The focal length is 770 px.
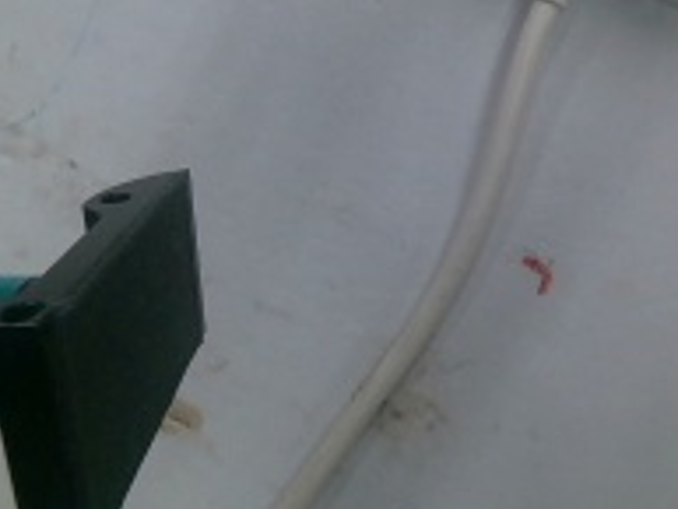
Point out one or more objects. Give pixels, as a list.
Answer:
- cable (483, 212)

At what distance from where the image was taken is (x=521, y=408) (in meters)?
0.208

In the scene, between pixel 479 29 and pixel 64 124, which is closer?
pixel 479 29

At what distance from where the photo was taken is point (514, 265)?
0.681 ft

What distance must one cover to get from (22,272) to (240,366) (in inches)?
2.86

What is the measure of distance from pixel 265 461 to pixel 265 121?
0.319 ft

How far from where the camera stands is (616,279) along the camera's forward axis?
0.664 feet

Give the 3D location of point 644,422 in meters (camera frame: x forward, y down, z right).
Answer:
(0.202, 0.045, 0.083)

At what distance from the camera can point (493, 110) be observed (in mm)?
207

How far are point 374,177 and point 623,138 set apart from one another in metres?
0.069

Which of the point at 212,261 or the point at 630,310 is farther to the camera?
the point at 212,261

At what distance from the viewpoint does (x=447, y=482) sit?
0.699 feet

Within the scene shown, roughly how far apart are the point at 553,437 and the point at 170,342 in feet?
0.452

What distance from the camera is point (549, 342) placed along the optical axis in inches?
8.13

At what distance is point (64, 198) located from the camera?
0.233 m

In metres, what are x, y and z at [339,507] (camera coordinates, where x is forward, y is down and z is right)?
(0.219, 0.071, 0.001)

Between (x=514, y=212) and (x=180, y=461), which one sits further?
(x=180, y=461)

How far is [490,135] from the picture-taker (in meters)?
0.206
